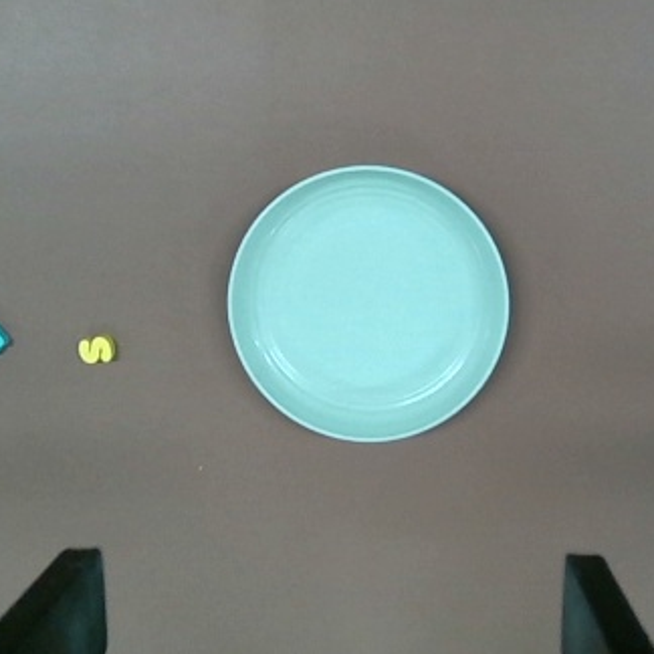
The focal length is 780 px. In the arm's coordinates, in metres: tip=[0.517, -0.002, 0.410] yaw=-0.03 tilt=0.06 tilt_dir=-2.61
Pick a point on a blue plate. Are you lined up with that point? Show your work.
Blue plate: pixel (368, 303)
Spot straight below the gripper: (399, 288)
Gap right in the picture ≈ -0.023 m
Gap up in the picture ≈ -0.012 m
Picture right, in the arm's axes = (cos(yaw), sin(yaw)) = (cos(-0.03), sin(-0.03)) = (1.000, -0.030)
Picture up, in the arm's axes = (-sin(yaw), cos(yaw)) = (0.030, 1.000)
Move = gap right × picture right + gap up × picture up = -0.023 × (1.000, -0.030) + (-0.012) × (0.030, 1.000) = (-0.023, -0.011) m
New position = tip + move = (0.517, -0.002) + (-0.023, -0.011) = (0.494, -0.013) m
Distance to move = √((-0.023)² + (-0.011)²) = 0.025 m
Lined up (within 0.02 m)? 0.025 ≥ 0.02, so no
